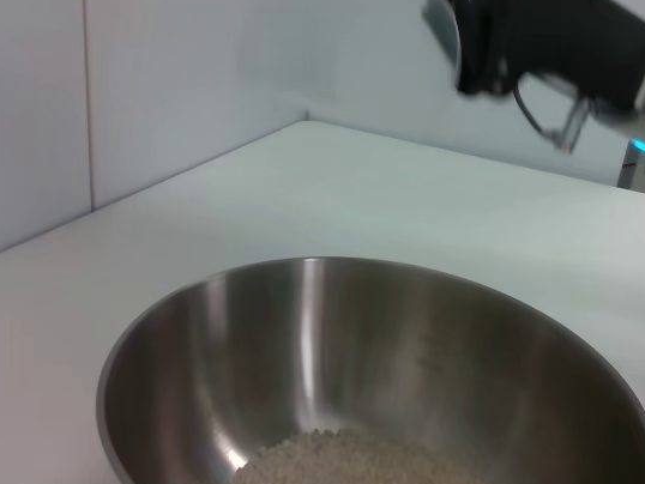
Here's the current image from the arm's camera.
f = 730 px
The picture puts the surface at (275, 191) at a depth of 0.738 metres.
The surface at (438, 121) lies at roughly 0.917 metres from the camera.
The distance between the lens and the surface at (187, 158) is 0.757 metres.
